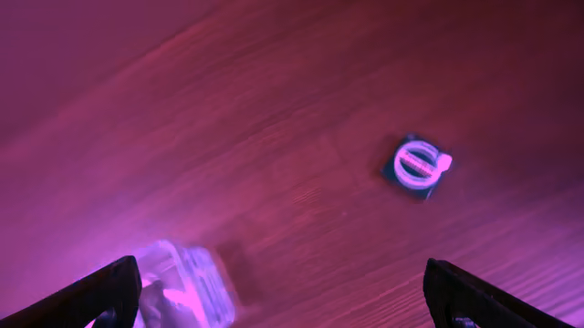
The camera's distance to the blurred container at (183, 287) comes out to 342 mm.
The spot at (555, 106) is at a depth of 382 mm.
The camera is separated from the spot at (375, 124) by 415 mm.
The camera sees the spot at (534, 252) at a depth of 349 mm.
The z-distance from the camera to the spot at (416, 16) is 443 mm.
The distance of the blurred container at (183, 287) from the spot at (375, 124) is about 323 mm.
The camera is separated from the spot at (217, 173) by 437 mm.
